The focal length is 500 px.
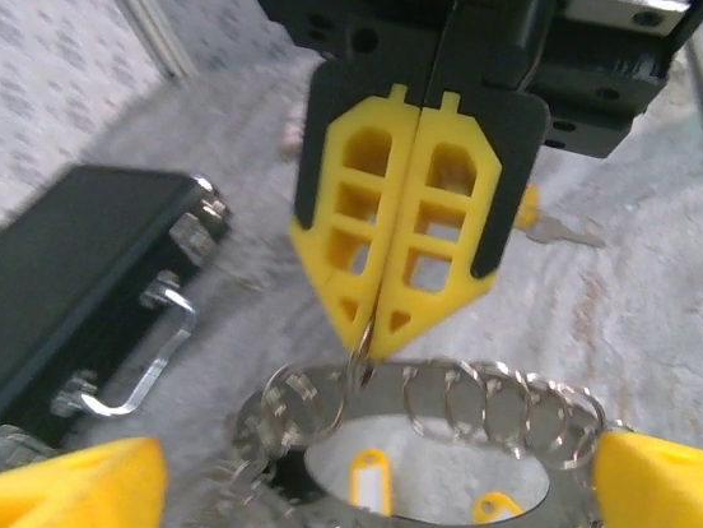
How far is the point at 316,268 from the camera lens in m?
0.121

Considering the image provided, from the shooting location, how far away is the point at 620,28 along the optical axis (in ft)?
0.373

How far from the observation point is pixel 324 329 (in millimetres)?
359

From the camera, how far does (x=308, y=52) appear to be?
686 millimetres

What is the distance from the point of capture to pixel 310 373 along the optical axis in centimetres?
13.4

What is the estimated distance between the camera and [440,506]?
25.5 cm

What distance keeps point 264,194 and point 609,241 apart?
31.2 cm

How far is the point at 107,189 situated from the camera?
18.29 inches

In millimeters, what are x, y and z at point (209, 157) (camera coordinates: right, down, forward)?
(-163, -122, 581)

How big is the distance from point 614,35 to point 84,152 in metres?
0.741

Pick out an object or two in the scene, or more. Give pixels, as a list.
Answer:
- keyring (459, 402)

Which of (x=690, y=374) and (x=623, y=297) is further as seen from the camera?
(x=623, y=297)

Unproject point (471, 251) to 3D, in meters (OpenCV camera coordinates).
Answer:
(0.027, -0.003, 0.110)

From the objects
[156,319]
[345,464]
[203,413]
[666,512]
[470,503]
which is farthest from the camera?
[156,319]

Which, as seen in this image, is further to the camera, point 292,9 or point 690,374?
point 690,374

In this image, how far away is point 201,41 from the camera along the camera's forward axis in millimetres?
822

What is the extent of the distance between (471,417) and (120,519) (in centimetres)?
8.1

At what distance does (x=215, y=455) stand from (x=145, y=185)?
0.249 meters
